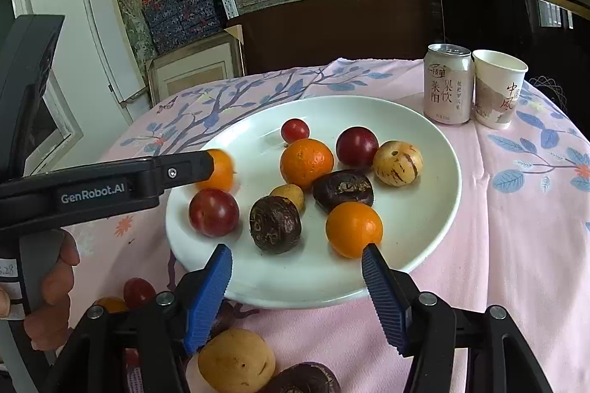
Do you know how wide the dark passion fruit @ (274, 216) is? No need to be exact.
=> Close to 4 cm.
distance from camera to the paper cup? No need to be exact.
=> Maybe 19 cm.
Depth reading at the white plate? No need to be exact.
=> Somewhere near 17 cm.
